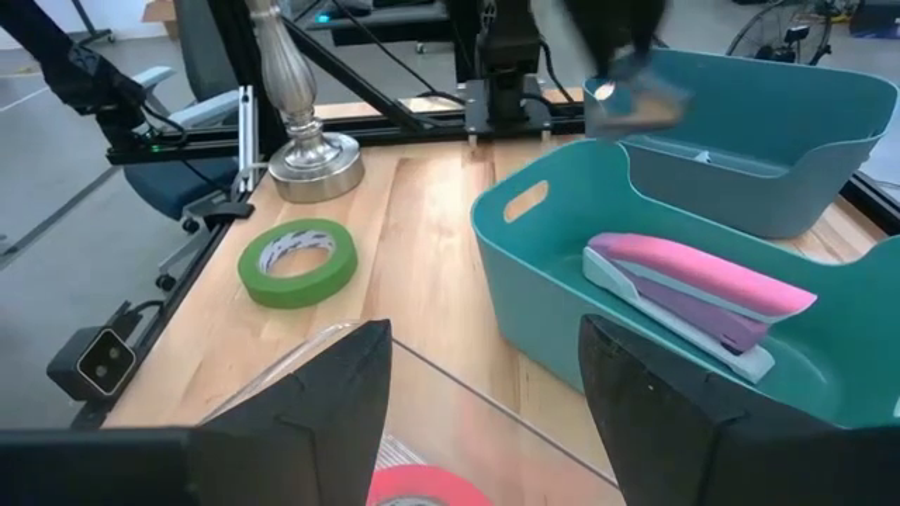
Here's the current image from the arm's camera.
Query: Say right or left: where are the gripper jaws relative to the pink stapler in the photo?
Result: Left.
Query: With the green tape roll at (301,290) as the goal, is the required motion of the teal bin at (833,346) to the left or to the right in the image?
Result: Left.
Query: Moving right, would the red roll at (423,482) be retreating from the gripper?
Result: No.
